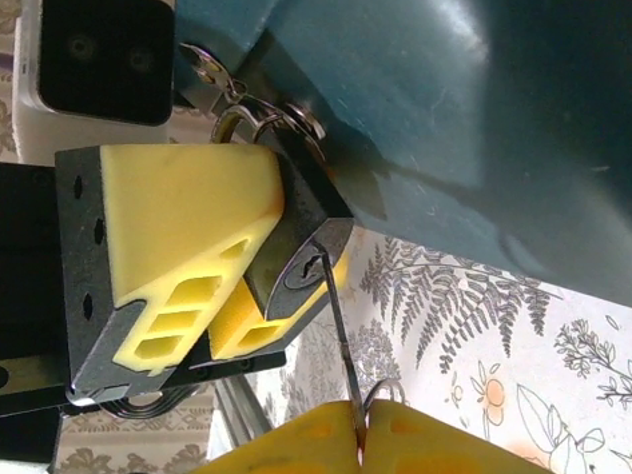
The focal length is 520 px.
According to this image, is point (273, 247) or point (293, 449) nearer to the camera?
point (293, 449)

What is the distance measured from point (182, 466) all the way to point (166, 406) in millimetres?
626

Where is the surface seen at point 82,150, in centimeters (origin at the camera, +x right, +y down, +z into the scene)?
(-5.3, -2.0, 12.2)

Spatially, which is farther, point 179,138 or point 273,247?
point 179,138

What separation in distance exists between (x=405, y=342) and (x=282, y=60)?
208 mm

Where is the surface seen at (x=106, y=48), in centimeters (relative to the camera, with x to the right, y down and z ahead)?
(-6.5, -5.9, 16.6)

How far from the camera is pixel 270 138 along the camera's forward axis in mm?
109

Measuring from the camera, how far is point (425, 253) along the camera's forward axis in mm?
261

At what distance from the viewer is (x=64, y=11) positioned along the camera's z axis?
0.513 feet

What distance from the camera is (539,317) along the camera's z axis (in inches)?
7.23

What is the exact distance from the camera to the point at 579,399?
16.4 cm

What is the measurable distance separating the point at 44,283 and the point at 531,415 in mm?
164

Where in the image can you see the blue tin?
(523, 71)

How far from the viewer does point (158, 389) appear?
0.149m

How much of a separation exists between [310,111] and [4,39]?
2.157 feet

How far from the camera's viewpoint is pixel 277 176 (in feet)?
0.346

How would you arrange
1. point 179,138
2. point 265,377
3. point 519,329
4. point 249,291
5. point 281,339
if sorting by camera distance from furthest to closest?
point 179,138, point 265,377, point 519,329, point 281,339, point 249,291

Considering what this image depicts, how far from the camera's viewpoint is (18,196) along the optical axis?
14.6cm
